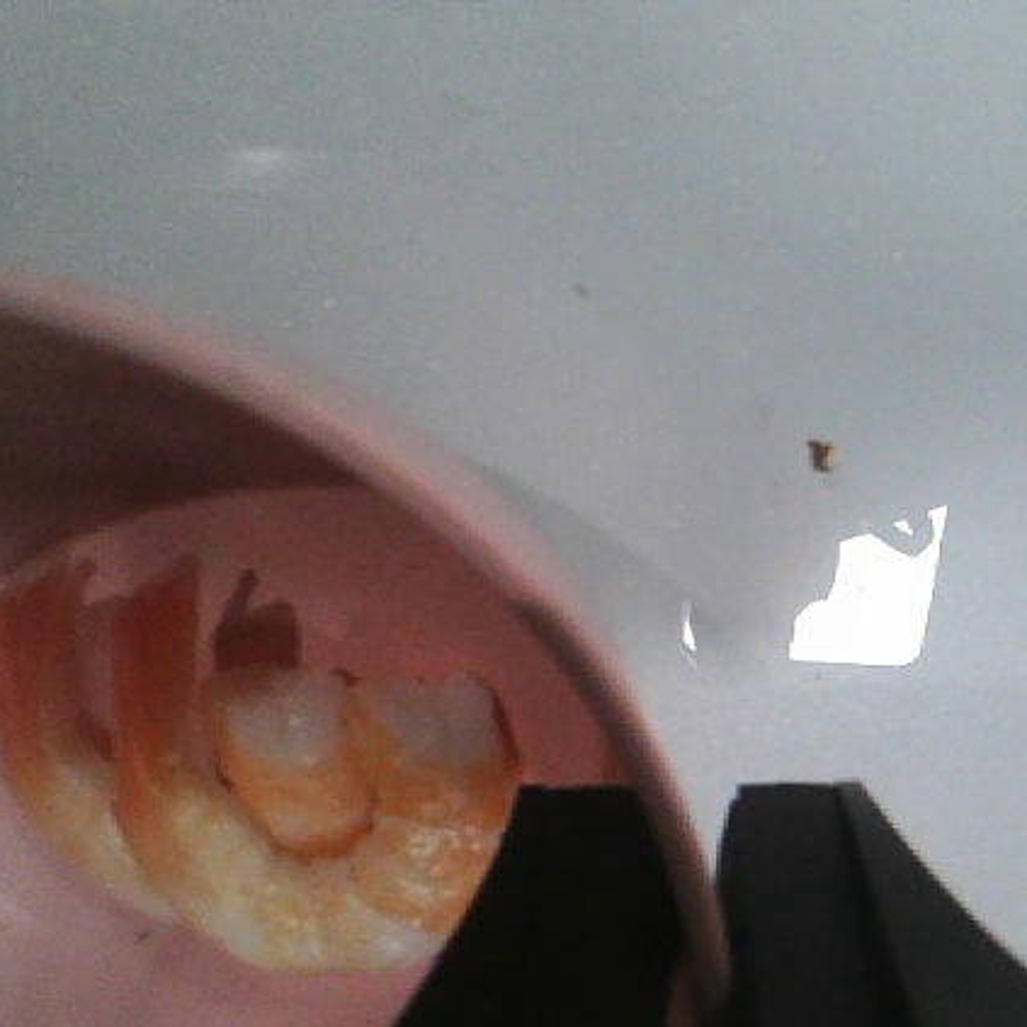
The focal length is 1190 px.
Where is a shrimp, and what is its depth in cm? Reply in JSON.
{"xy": [54, 751], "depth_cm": 15.1}
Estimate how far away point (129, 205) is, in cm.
13.7
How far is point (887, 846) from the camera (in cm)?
9.8
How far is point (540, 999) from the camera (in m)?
0.080
